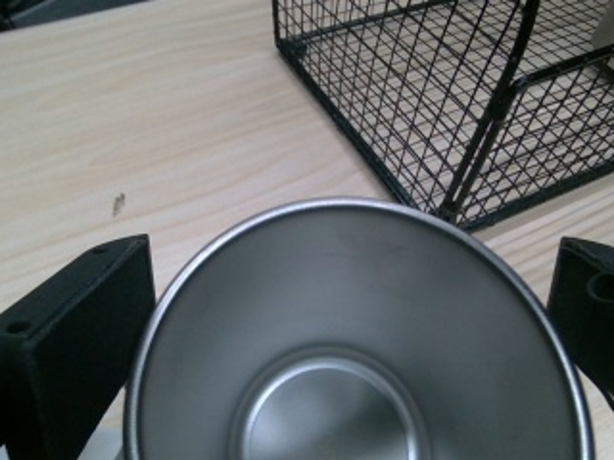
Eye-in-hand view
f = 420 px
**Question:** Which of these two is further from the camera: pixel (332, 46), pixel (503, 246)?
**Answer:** Pixel (332, 46).

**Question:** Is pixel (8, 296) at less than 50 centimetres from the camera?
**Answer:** Yes.

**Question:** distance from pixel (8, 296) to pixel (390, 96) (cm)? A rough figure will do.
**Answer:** Approximately 25 centimetres.

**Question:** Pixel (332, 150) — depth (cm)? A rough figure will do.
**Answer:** Approximately 26 centimetres.

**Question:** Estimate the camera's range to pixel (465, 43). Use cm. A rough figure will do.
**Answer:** Approximately 32 centimetres.

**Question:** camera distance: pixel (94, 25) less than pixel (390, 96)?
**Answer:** No.

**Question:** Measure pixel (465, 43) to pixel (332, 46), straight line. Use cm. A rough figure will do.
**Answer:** Approximately 10 centimetres.

